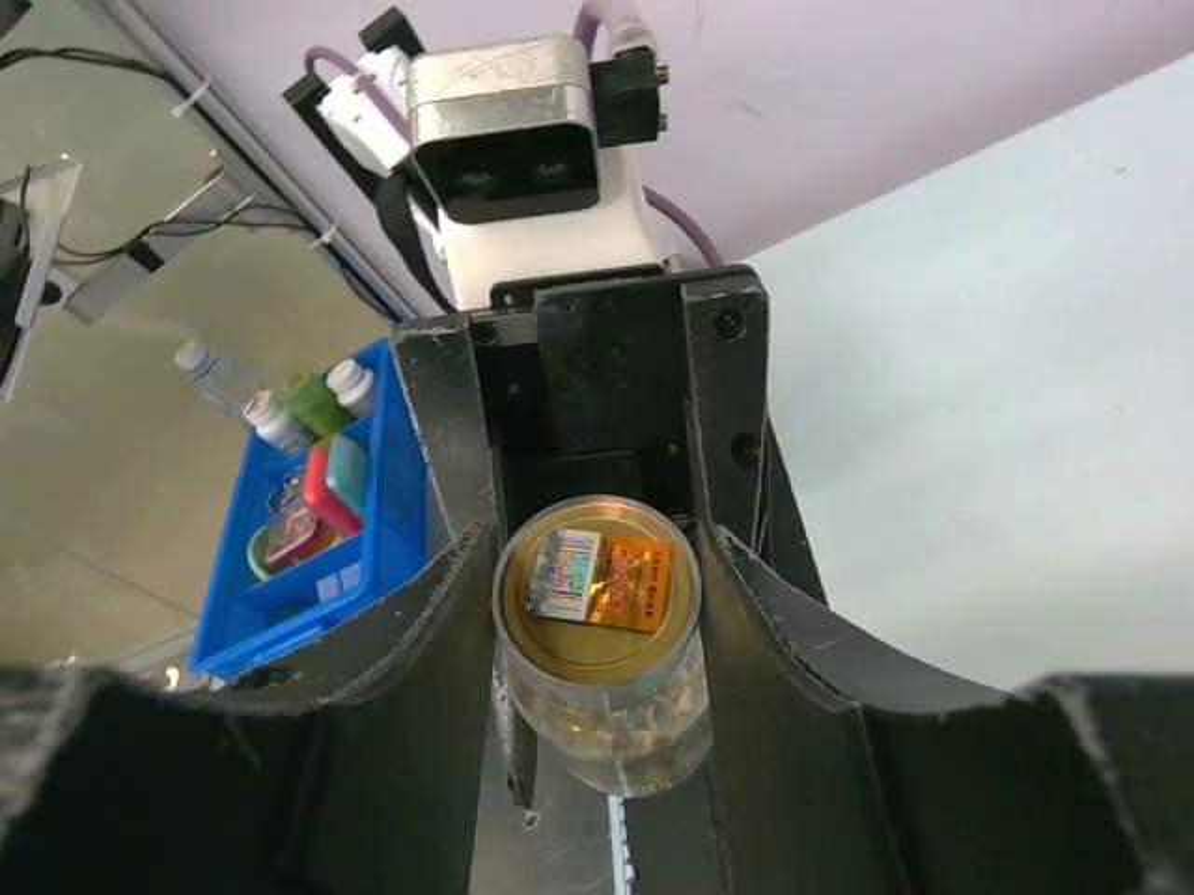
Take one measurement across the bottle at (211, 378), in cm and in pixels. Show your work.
Actual size ≈ 5.4 cm
Edge pixels: (199, 394), (229, 358)
Size in pixels = √((229 − 199)² + (394 − 358)²) = 47 px
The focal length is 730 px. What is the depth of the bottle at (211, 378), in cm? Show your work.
Depth = focal length × actual size / size in pixels = 730 × 5.4 / 47 = 83.9 cm
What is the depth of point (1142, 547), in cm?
41.5
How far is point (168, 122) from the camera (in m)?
0.646
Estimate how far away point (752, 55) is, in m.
0.650
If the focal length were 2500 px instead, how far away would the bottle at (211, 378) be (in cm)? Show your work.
Depth = focal length × actual size / size in pixels = 2500 × 5.4 / 47 = 287.2 cm
